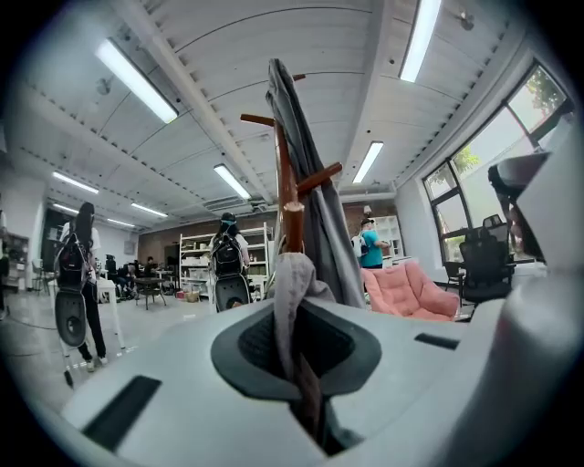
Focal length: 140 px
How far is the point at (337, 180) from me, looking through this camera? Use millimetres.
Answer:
3285 mm
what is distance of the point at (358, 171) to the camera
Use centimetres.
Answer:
247.2 cm
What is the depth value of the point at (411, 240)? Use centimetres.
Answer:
311.9 cm
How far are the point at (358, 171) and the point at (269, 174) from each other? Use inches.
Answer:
74.1 in
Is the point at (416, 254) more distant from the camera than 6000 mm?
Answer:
Nope
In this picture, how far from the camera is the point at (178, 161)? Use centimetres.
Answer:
200.4 cm
